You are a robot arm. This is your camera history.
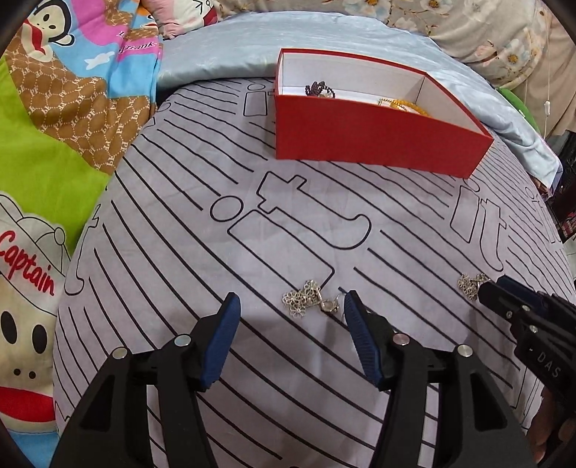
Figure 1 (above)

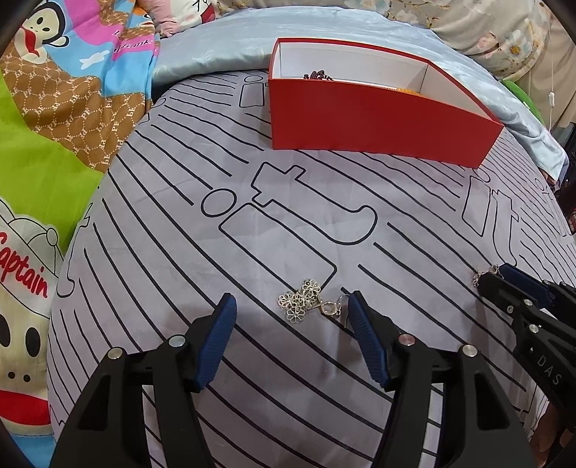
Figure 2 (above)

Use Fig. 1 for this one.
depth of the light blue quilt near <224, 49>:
316 millimetres
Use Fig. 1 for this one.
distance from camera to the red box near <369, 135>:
172 millimetres
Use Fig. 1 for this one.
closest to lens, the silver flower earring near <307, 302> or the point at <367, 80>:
the silver flower earring near <307, 302>
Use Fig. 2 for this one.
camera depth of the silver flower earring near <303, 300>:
124 millimetres
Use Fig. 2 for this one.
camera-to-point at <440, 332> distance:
110 millimetres
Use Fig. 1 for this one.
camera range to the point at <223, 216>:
167 millimetres
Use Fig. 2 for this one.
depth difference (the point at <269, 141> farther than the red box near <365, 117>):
40 millimetres
